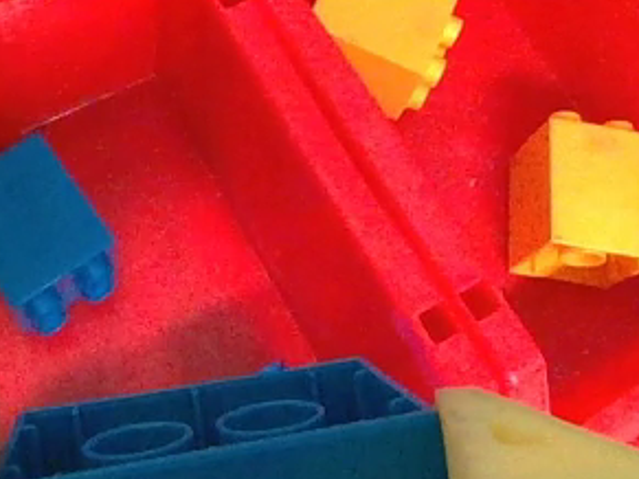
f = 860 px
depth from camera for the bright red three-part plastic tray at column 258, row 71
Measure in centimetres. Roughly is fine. Maybe 19 centimetres.
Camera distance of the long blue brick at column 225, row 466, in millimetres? It's roughly 76 millimetres from the lens.
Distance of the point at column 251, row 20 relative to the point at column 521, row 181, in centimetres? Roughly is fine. approx 11 centimetres
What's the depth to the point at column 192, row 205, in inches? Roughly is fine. About 10 inches from the camera.
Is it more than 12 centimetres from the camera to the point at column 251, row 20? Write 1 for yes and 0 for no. 1
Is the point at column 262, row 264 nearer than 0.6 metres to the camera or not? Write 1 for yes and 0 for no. 1
